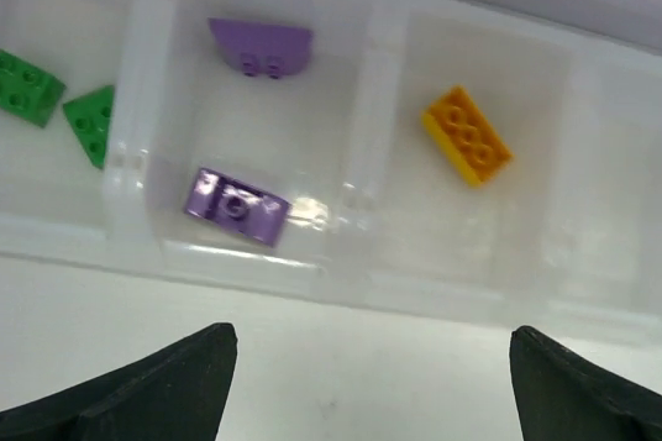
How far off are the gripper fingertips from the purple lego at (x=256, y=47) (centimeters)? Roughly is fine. 23
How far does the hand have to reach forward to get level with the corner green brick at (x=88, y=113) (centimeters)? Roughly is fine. 19
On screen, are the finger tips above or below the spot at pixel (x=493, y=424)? above
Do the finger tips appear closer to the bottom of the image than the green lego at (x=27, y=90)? yes
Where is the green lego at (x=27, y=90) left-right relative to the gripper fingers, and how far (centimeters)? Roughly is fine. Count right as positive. -22
